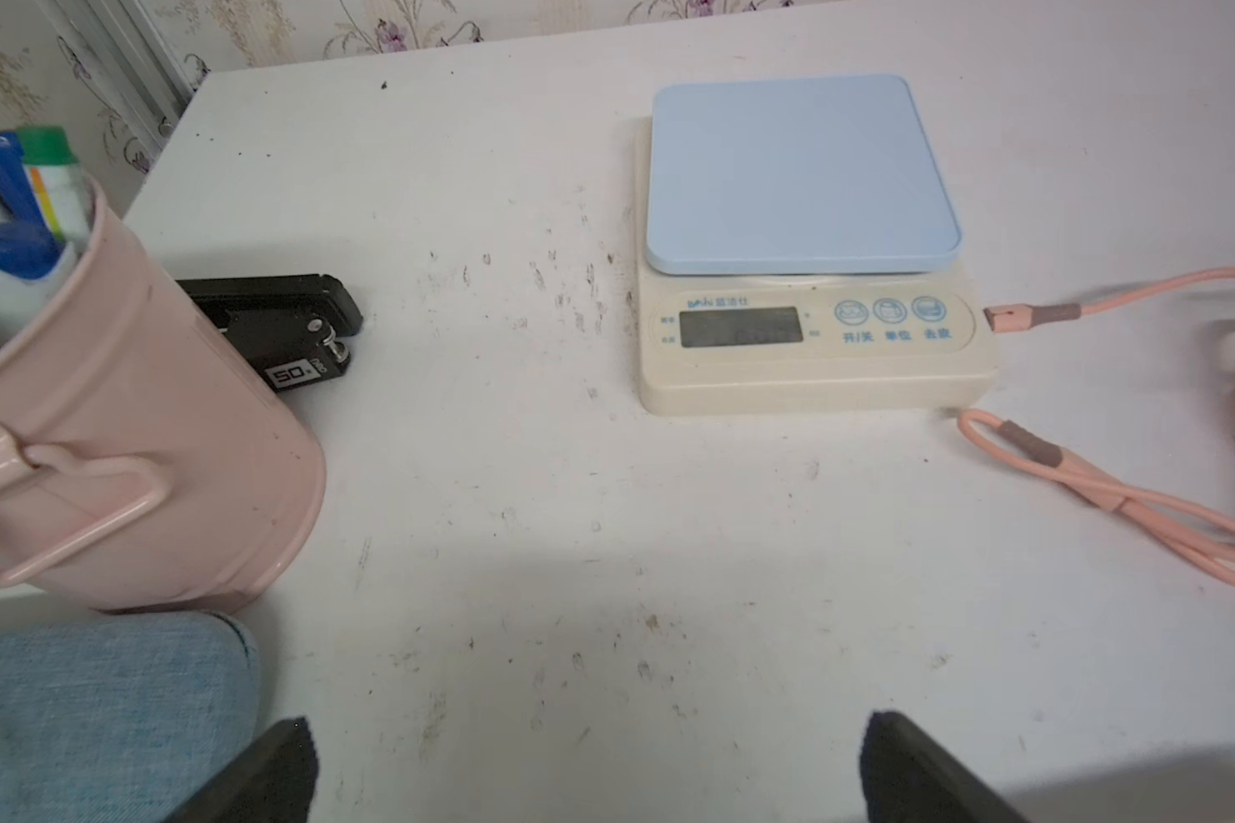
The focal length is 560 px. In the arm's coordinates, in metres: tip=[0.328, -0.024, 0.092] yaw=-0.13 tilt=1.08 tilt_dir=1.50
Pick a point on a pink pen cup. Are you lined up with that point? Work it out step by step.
Pink pen cup: pixel (104, 454)
Spot straight below the gripper: (624, 784)
Gap right in the image ≈ -0.120 m
Gap up in the image ≈ 0.061 m
Image right, in the arm's axes = (cos(yaw), sin(yaw)) = (cos(-0.13), sin(-0.13)) = (0.992, -0.130)
Image up, in the arm's axes = (-sin(yaw), cos(yaw)) = (0.130, 0.992)
Move = gap right × image right + gap up × image up = -0.120 × (0.992, -0.130) + 0.061 × (0.130, 0.992) = (-0.111, 0.076) m
Goal = tip + move = (0.328, -0.024) + (-0.111, 0.076) = (0.217, 0.052) m
Length of the move = √((-0.111)² + 0.076²) = 0.135 m
Lined up (within 0.02 m)? 0.135 ≥ 0.02, so no
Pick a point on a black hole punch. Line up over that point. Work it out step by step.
Black hole punch: pixel (277, 319)
Spot straight below the gripper: (624, 784)
Gap right in the image ≈ -0.143 m
Gap up in the image ≈ 0.163 m
Image right, in the arm's axes = (cos(yaw), sin(yaw)) = (cos(-0.13), sin(-0.13)) = (0.992, -0.130)
Image up, in the arm's axes = (-sin(yaw), cos(yaw)) = (0.130, 0.992)
Move = gap right × image right + gap up × image up = -0.143 × (0.992, -0.130) + 0.163 × (0.130, 0.992) = (-0.121, 0.180) m
Goal = tip + move = (0.328, -0.024) + (-0.121, 0.180) = (0.207, 0.156) m
Length of the move = √((-0.121)² + 0.180²) = 0.217 m
Lined up before the move (within 0.02 m)? 0.217 ≥ 0.02, so no
